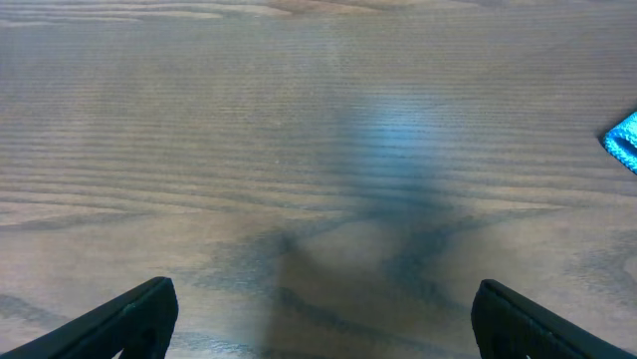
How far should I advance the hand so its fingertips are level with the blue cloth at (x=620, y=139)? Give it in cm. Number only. 12
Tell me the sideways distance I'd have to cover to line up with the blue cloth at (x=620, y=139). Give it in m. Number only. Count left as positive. -0.19
